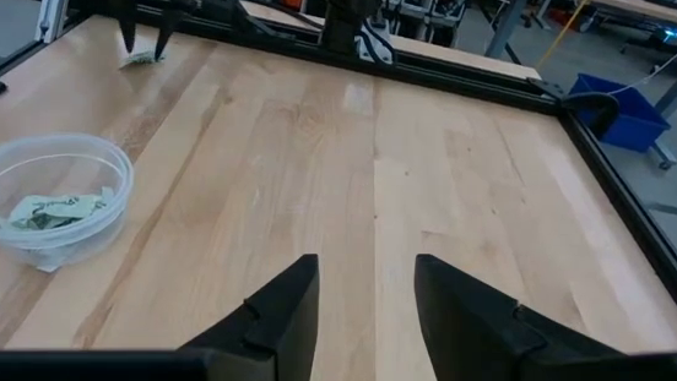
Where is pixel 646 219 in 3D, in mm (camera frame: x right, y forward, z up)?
(349, 453, -33)

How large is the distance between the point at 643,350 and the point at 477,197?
19.7 centimetres

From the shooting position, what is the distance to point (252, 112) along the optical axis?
1.549 feet

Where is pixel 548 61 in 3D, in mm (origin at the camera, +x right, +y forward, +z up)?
(1630, 3128, 998)

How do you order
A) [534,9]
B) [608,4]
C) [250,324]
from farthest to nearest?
[534,9] > [608,4] > [250,324]

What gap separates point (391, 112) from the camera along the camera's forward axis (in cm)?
54.3

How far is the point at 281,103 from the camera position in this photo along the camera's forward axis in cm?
50.0

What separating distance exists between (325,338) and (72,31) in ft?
1.760

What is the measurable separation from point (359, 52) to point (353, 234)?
35.6 centimetres

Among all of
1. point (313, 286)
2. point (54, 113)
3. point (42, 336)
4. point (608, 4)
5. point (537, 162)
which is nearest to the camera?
point (313, 286)

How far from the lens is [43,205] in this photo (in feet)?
0.959

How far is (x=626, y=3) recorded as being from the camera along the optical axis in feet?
6.129

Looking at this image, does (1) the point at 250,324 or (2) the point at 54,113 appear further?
(2) the point at 54,113

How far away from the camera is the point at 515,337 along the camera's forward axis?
6.2 cm

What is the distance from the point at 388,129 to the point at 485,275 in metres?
0.225

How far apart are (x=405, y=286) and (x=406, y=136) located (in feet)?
0.754

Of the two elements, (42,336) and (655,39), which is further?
(655,39)

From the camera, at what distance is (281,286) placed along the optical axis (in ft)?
0.270

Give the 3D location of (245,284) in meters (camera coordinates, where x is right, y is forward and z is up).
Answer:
(-0.071, 0.300, -0.072)

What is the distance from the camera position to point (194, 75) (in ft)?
1.668

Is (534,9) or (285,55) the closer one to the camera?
(285,55)

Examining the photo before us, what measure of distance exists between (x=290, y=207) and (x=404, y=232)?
11.1cm

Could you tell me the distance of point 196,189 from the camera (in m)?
0.362
